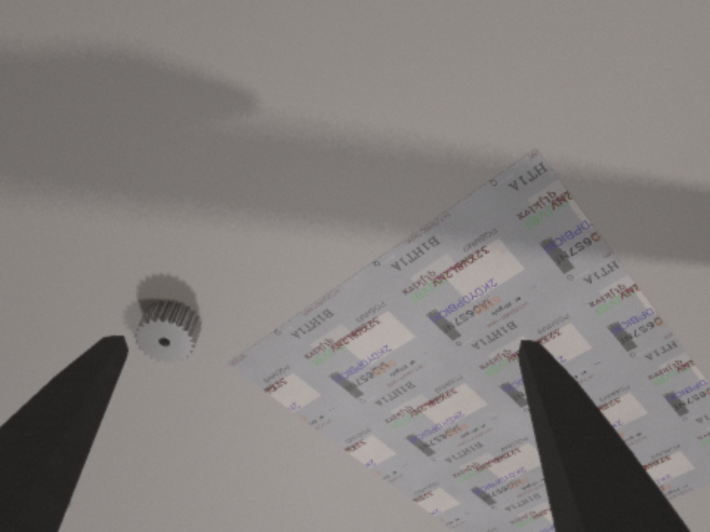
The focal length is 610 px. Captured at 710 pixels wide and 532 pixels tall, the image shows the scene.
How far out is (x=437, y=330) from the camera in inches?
13.38

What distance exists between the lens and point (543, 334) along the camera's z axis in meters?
0.34

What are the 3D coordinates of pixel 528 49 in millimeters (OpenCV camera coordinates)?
(73, -91, 251)

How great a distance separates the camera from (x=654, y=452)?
39.6 centimetres

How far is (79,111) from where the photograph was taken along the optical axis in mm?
274

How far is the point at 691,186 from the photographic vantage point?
284 millimetres

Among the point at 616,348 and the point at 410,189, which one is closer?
the point at 410,189

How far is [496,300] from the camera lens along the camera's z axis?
32.7cm

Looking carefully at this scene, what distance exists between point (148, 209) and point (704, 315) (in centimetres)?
30.2

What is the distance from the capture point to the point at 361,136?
276mm

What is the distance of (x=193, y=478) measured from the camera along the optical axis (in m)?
0.42

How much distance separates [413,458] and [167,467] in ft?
0.54

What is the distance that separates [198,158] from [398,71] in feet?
0.33

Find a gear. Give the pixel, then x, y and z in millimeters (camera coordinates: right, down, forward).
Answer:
(167, 331), at (-98, 34, 323)

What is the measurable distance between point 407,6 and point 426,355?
0.627 feet

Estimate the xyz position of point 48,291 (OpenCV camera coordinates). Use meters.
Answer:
(-0.163, 0.014, 0.332)
